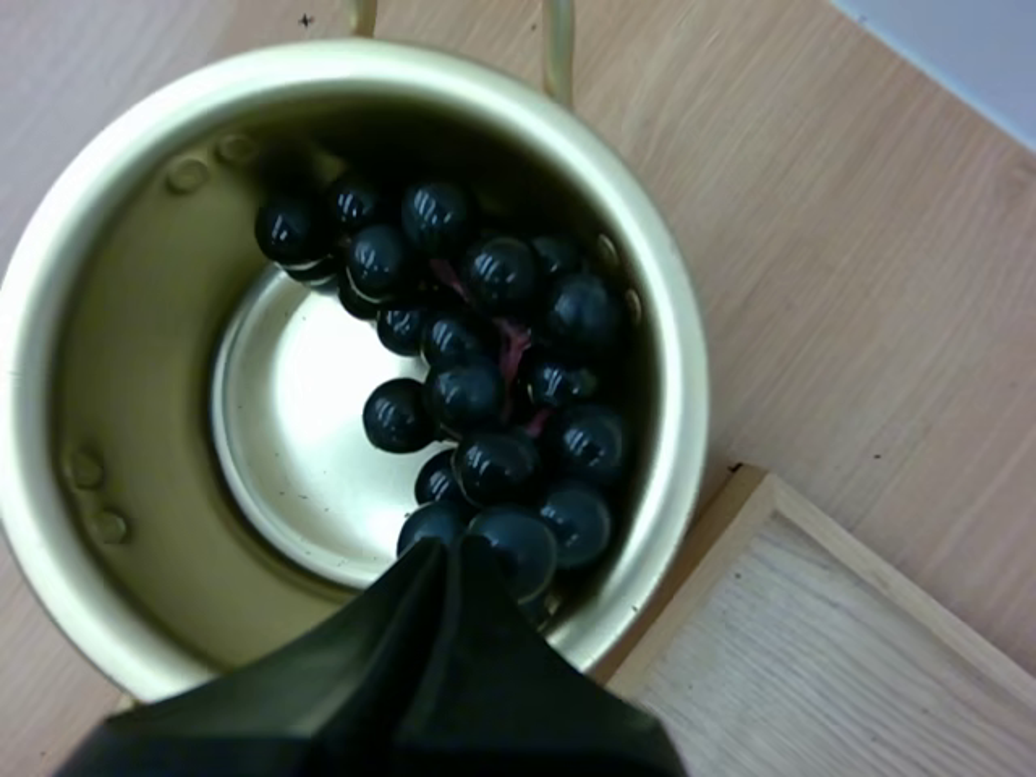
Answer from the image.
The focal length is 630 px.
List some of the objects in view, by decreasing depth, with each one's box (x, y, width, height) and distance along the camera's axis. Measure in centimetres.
- wooden tray: [602, 468, 434, 309], 20.1 cm
- gold metal pot: [0, 39, 707, 662], 19.3 cm
- black grape bunch: [256, 172, 374, 451], 16.5 cm

